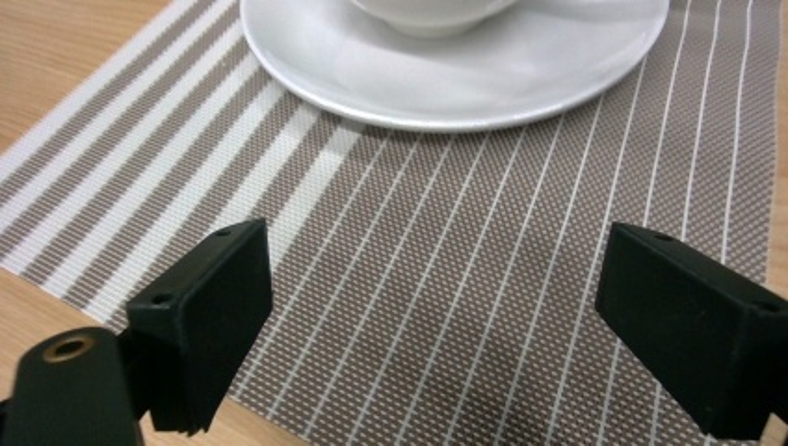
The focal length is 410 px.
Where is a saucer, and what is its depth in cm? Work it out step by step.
Position in the image: (491, 78)
Edge pixels: (264, 65), (634, 65)
Size in pixels = 634 - 264 = 370 px
Actual size ~ 15.0 cm
Distance from the camera = focal length * actual size / size in pixels = 410 * 15.0 / 370 = 16.6 cm
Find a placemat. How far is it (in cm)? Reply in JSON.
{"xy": [435, 342], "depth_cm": 12.9}
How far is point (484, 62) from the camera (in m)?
0.184
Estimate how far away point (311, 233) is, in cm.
15.2
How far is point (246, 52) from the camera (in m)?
0.207
